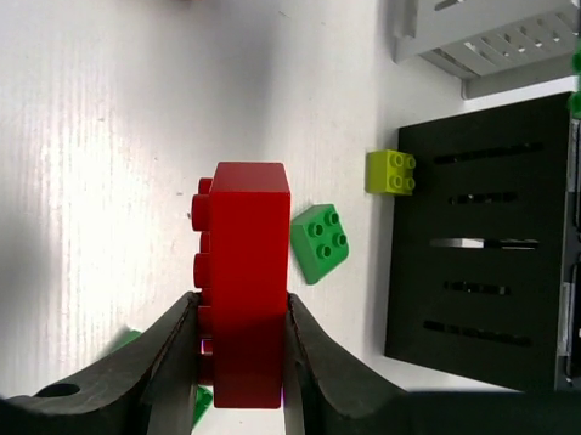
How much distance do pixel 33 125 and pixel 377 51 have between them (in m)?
0.265

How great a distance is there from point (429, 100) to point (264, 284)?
14.08 inches

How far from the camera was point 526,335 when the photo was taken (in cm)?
30.3

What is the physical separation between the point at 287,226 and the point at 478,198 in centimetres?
26.9

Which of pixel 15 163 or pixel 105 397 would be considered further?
pixel 15 163

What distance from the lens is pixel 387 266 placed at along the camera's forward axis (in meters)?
0.390

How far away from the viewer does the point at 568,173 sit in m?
0.300

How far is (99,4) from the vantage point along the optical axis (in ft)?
0.812

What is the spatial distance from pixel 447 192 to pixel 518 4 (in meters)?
0.129

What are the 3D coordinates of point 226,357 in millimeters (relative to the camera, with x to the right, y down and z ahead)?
(-17, 37, 123)

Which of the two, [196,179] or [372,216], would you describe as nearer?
[196,179]

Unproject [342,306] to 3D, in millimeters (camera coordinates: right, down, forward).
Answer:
(38, 67, 356)

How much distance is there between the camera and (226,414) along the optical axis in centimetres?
28.8

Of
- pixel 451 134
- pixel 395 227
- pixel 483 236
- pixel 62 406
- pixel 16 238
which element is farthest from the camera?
pixel 395 227

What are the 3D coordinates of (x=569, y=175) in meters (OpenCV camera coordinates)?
(0.169, -0.025, 0.300)

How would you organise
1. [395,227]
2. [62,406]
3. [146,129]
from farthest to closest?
1. [395,227]
2. [146,129]
3. [62,406]

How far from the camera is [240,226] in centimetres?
11.2

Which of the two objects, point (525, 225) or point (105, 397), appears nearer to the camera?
point (105, 397)

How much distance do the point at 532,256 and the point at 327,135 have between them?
6.21 inches

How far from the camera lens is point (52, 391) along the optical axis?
0.231ft

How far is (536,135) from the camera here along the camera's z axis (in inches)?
12.41

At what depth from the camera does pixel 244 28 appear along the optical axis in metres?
0.306

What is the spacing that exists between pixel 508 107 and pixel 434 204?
82 millimetres
